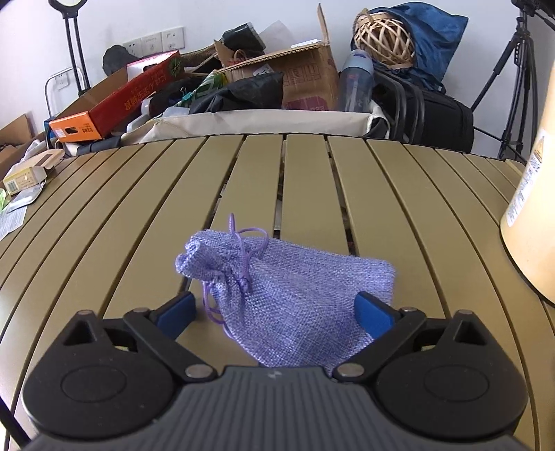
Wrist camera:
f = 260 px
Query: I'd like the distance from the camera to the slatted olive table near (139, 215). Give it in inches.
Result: Depth: 9.2 inches.
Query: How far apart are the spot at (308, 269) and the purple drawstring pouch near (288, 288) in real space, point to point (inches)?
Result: It's about 1.0 inches.
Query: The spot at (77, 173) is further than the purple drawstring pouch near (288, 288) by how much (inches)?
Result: Close to 7.8 inches.
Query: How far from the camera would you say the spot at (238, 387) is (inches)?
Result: About 2.1 inches from the camera.
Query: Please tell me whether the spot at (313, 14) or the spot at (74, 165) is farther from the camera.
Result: The spot at (313, 14) is the more distant one.
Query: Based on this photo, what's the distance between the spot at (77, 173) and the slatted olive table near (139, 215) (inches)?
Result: It's about 9.5 inches.
